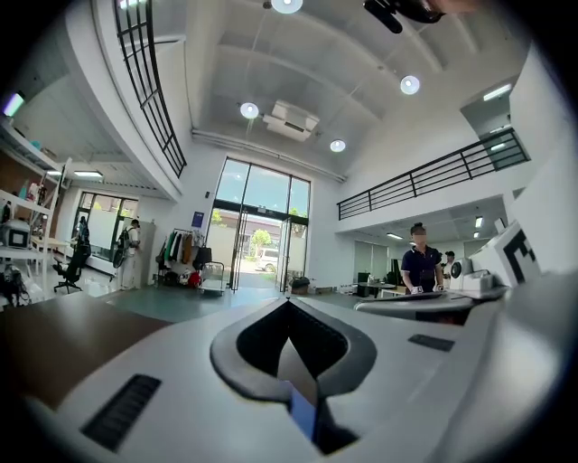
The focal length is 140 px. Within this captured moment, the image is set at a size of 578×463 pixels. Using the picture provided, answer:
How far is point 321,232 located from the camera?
494.5cm

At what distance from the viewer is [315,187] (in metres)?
5.195

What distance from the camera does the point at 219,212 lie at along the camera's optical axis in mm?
3936

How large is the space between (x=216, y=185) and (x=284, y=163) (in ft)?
8.475

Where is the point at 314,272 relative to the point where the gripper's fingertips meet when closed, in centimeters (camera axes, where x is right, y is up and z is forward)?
(97.1, -137.5, 444.3)

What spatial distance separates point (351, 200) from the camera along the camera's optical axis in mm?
4878

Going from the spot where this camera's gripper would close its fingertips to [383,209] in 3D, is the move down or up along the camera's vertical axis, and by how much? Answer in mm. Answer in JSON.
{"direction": "up", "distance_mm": 715}

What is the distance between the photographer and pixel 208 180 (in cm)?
366.7

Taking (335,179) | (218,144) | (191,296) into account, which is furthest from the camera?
(335,179)

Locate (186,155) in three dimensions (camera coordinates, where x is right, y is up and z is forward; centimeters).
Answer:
(-313.9, 240.5, 338.6)

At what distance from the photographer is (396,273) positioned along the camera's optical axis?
5553 millimetres

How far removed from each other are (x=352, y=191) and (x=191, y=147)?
234.71 inches

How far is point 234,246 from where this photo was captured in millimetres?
3959

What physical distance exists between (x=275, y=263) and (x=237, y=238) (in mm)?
1513

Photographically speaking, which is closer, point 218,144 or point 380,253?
point 218,144

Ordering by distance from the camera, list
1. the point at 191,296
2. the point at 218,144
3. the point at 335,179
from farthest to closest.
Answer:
the point at 335,179
the point at 218,144
the point at 191,296

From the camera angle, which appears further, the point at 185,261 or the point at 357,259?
the point at 357,259

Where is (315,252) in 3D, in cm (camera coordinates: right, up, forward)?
(102.9, -75.2, 470.7)

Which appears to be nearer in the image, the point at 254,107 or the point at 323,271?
the point at 254,107

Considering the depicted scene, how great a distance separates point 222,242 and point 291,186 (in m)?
3.185

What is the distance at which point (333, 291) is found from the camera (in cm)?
468.3

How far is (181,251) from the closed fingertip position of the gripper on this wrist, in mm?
3774

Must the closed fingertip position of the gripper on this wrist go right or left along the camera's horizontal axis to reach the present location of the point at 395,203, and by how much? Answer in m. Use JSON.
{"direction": "right", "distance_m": 3.052}

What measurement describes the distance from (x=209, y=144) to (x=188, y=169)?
3.930 feet

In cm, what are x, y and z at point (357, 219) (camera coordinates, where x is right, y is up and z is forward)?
(246.0, 42.5, 441.6)

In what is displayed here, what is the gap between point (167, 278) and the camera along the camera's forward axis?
106.97 inches

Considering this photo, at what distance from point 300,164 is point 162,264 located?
532.5 centimetres
